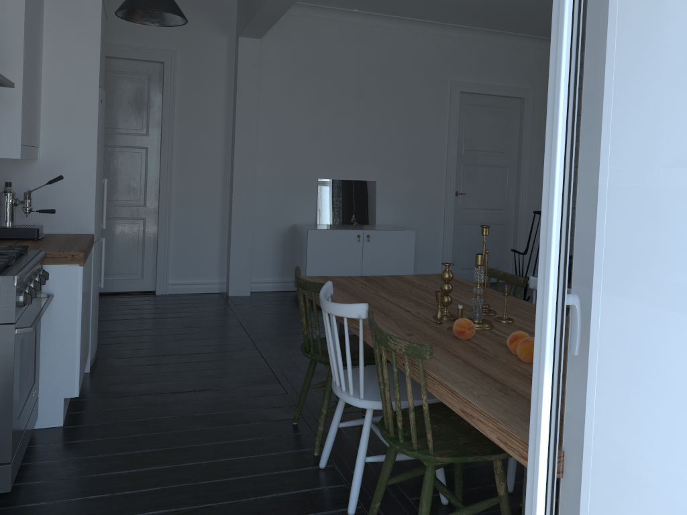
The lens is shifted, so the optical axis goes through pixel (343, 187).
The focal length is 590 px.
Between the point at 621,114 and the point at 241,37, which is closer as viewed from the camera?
the point at 241,37

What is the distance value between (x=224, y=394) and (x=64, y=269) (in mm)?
1188

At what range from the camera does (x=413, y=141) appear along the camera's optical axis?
691 centimetres

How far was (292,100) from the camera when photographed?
21.0 ft

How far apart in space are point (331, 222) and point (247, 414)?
348cm

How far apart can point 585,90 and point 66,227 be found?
1414cm

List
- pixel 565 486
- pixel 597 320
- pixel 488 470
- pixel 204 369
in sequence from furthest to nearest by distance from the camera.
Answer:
pixel 597 320 → pixel 565 486 → pixel 204 369 → pixel 488 470

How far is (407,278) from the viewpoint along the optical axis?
11.7 ft

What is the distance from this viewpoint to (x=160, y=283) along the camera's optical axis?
5993 mm

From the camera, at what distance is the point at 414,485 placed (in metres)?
2.55

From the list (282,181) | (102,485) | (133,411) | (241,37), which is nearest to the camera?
(102,485)

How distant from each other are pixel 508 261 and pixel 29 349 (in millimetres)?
5989

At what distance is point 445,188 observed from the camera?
23.2 feet

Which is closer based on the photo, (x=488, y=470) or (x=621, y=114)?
(x=488, y=470)

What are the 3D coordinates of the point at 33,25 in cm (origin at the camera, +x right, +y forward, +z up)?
(-168, 320, 88)

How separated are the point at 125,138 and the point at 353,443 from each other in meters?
4.12

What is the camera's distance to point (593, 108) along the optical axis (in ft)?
49.5

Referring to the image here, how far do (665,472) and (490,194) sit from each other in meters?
10.3

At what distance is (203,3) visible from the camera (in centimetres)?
605

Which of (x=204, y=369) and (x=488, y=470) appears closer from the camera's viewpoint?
(x=488, y=470)

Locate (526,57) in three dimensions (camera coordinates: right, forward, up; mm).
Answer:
(2285, 7384, 1623)

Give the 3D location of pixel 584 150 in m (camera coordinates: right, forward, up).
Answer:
(6.15, 15.10, 0.93)

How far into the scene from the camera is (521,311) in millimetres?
2806
